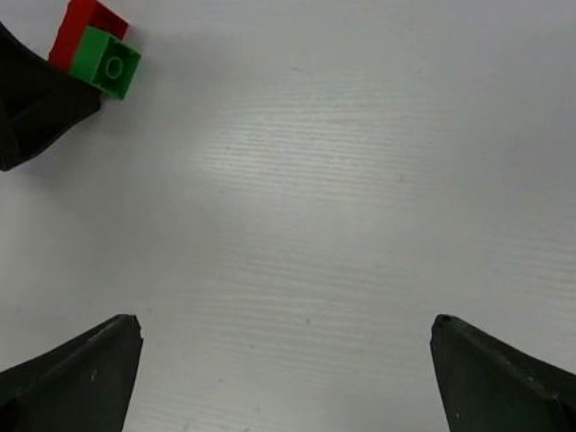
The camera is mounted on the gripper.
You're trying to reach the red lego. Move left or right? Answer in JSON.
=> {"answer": "left"}
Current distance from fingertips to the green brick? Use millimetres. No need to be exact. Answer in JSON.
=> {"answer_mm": 228}
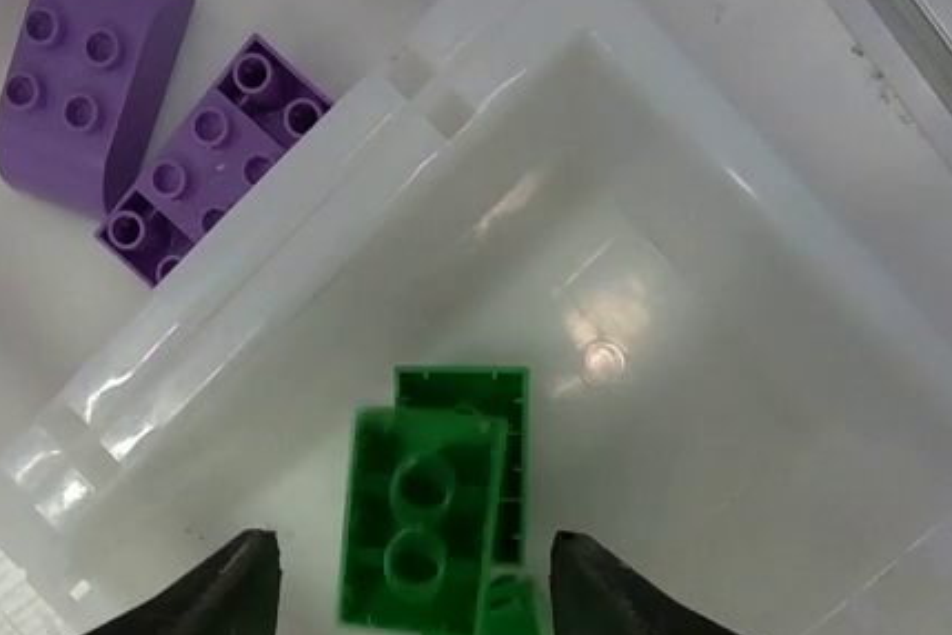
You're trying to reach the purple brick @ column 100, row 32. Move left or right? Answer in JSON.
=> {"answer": "left"}
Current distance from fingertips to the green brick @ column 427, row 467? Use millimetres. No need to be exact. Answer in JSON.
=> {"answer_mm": 35}
